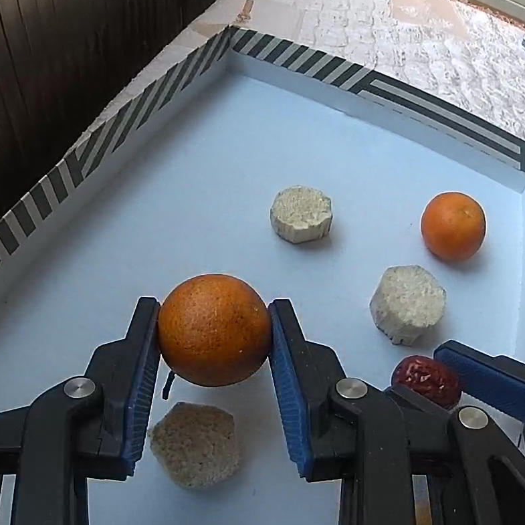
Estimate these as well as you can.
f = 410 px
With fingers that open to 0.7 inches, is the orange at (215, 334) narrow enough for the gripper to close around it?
No
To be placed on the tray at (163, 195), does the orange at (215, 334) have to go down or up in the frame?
up
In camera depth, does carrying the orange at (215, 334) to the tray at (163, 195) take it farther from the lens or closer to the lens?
farther
